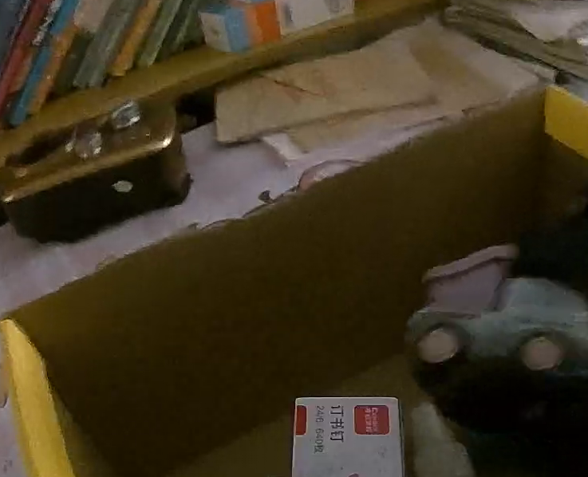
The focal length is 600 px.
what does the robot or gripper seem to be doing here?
putting a small box into, or taking it from, a bigger box
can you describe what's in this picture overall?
a blurry, dim view looks into an open box with yellow edges, with a small white and red box with chinese writing at the bottom of the frame. part of a gripper shows on the right. behind the box are a dark shiny object, some flat brownish paper or card, and a row of books.
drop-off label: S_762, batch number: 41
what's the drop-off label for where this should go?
the drop-off label is S_762.
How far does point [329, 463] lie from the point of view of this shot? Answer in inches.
5.7 inches
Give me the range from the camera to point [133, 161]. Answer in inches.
15.5 inches
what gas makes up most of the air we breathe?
nitrogen
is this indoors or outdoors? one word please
indoors
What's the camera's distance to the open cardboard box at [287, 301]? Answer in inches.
9.1 inches
